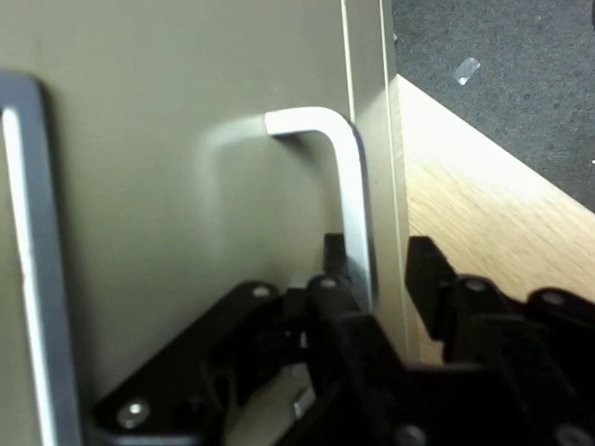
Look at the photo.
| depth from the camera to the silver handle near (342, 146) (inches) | 7 |
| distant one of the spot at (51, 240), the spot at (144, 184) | spot at (144, 184) |
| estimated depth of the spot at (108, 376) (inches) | 4 |
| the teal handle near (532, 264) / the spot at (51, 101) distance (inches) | not in frame |
